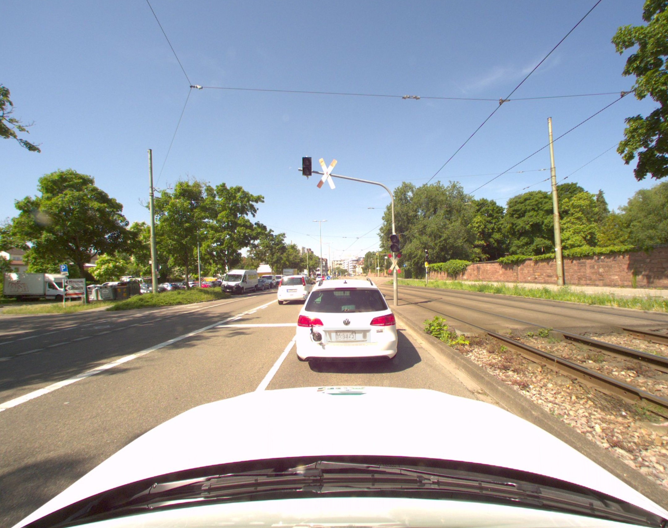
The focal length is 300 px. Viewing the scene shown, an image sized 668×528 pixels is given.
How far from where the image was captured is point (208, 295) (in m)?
23.1

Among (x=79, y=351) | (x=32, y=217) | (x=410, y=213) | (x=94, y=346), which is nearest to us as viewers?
(x=79, y=351)

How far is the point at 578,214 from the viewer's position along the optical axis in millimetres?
66769

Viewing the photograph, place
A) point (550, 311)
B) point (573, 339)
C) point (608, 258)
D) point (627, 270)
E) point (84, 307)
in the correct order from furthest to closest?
1. point (84, 307)
2. point (608, 258)
3. point (627, 270)
4. point (550, 311)
5. point (573, 339)

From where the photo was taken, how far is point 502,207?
7598 cm

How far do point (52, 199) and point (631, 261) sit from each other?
3381 centimetres

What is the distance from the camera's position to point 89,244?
2544 centimetres

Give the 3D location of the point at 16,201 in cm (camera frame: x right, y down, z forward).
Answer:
(-2085, -400, 2013)

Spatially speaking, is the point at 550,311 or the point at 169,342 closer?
the point at 169,342

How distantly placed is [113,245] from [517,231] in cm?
8540

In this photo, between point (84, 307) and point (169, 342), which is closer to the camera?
point (169, 342)

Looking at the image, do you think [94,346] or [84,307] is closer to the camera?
[94,346]

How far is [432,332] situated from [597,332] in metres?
3.88

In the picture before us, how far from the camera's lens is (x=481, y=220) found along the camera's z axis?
243 ft

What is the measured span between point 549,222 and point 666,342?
80966 millimetres

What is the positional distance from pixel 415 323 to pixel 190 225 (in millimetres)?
20218

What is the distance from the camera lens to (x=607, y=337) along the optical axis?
6431 millimetres

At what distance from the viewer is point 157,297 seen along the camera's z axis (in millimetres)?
20087

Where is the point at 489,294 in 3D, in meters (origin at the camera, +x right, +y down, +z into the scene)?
(8.35, 1.66, 16.05)

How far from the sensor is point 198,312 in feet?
46.0

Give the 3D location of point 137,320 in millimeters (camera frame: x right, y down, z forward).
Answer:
(-7745, 2234, 11898)

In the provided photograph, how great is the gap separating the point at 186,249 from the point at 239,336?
19986mm

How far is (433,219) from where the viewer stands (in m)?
49.7
